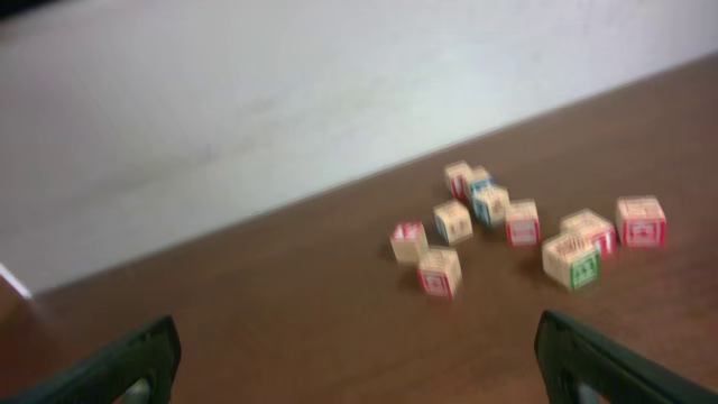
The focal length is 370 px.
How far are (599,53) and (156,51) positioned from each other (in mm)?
715

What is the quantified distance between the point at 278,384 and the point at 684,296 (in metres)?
0.33

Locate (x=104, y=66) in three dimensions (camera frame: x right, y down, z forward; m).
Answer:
(-0.368, -0.197, 0.519)

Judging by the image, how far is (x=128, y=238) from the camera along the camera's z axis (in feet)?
2.07

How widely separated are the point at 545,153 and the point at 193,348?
0.52 metres

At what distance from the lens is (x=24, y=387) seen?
0.42 metres

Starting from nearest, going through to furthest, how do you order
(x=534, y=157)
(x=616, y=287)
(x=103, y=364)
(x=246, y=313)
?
1. (x=103, y=364)
2. (x=616, y=287)
3. (x=246, y=313)
4. (x=534, y=157)

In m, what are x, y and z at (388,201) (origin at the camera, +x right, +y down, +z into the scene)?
(0.042, -0.003, 0.543)

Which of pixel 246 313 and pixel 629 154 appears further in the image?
pixel 629 154

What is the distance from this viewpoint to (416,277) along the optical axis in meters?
0.38

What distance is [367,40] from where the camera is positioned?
557 mm

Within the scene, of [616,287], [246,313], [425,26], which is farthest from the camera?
[425,26]

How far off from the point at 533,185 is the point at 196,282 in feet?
1.54

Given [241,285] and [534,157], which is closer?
[241,285]

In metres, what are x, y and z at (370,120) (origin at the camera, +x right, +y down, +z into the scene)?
(0.018, -0.138, 0.611)

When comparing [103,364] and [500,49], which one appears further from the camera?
[500,49]

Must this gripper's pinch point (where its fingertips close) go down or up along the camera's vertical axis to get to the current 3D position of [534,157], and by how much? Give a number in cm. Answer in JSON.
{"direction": "up", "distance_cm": 10.0}

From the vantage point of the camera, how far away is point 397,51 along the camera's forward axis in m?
0.57

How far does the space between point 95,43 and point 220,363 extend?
47.2 cm

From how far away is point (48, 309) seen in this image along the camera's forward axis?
0.57 m

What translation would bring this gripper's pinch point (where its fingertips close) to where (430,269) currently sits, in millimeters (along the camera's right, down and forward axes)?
(65, 28, 241)

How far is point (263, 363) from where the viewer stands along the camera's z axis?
340 millimetres

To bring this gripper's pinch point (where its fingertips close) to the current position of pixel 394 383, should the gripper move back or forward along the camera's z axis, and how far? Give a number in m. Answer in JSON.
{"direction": "forward", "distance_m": 0.186}

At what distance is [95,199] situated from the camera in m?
0.59

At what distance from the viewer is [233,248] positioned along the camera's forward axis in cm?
56.4

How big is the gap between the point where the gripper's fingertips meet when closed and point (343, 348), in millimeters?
252

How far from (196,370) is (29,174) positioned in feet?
1.51
